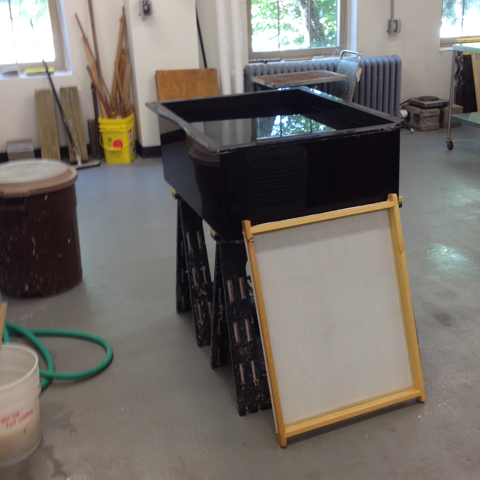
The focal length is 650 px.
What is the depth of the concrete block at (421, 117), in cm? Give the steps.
Endpoints: (407, 121), (439, 121)
Physical size ~ 33.2 cm
Size in the image = 439 - 407 = 32 px
Distance from the camera = focal length * physical size / size in the image = 650 * 33.2 / 32 = 674.4 cm
